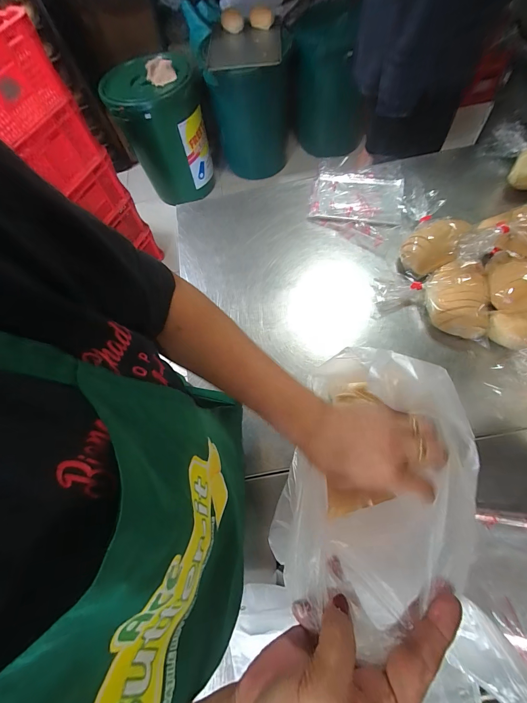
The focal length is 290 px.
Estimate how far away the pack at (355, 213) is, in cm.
62.6
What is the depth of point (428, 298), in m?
0.454
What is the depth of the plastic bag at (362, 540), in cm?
25.9
